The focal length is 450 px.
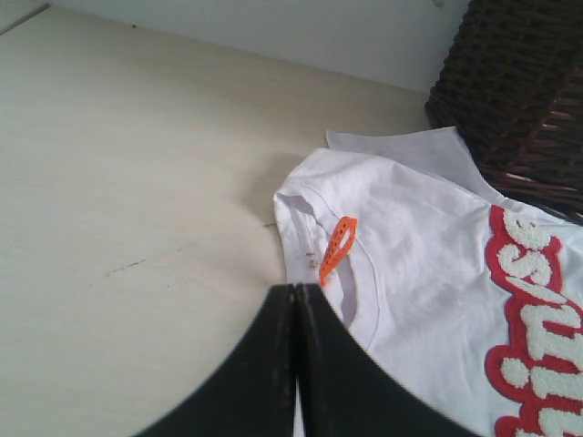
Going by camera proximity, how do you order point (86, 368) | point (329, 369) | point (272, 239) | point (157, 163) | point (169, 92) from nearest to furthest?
point (329, 369) < point (86, 368) < point (272, 239) < point (157, 163) < point (169, 92)

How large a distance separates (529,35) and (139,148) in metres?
0.373

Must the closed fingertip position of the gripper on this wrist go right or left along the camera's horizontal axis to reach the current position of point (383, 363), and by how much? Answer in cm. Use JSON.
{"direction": "right", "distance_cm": 5.9}

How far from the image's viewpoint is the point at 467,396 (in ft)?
0.945

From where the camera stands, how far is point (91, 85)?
1.619ft

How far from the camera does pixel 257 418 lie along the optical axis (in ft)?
0.203

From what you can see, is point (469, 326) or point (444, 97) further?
point (444, 97)

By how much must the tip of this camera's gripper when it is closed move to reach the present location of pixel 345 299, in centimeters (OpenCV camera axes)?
(4.0, 4.3, 21.1)

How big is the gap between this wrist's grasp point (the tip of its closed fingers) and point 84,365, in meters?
0.190

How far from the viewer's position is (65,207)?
1.137ft

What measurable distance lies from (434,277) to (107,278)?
0.815 ft

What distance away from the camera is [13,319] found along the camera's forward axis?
269 millimetres

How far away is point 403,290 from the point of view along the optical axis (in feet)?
1.146

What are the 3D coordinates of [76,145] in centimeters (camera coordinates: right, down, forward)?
(-19.2, -4.8, 40.7)

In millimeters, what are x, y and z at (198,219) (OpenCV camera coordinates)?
(-74, 18, 365)

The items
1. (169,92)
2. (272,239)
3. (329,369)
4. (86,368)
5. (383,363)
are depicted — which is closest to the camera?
(329,369)

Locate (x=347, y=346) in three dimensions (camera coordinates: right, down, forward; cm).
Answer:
(1.1, 2.8, 8.5)

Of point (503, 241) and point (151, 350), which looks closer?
point (151, 350)

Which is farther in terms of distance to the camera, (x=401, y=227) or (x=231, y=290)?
(x=401, y=227)

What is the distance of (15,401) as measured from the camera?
23.5 centimetres

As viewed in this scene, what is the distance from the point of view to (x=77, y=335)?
269 millimetres

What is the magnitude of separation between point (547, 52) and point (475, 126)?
105mm

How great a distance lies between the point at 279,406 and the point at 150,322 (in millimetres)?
241

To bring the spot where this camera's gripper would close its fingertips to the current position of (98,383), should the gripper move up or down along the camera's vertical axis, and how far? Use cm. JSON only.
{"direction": "down", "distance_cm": 7.1}

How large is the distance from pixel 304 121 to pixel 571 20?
0.896 feet

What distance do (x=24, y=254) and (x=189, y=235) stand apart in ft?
0.362

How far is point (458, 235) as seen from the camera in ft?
1.304
